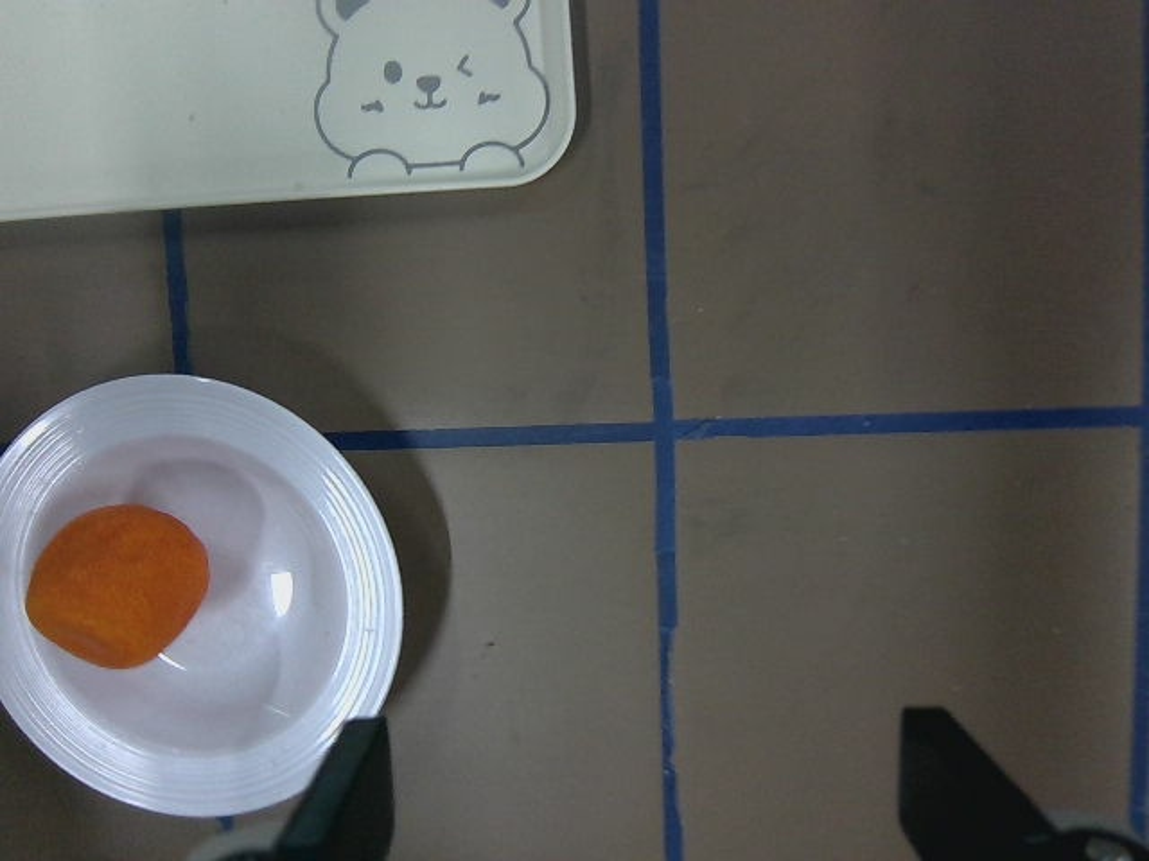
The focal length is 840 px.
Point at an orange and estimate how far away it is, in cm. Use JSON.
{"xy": [117, 587], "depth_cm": 37.8}
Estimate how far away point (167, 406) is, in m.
0.405
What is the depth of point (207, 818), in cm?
46.1
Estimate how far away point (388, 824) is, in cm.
14.7
